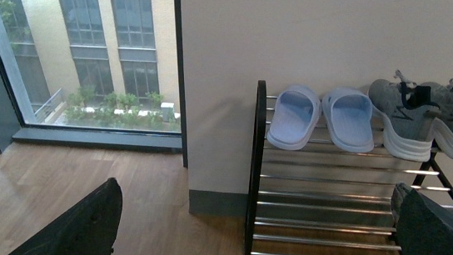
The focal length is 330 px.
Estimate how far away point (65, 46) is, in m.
1.350
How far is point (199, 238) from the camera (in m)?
0.983
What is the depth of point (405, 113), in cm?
60.1
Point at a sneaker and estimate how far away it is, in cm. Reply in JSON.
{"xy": [404, 105], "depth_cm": 60.2}
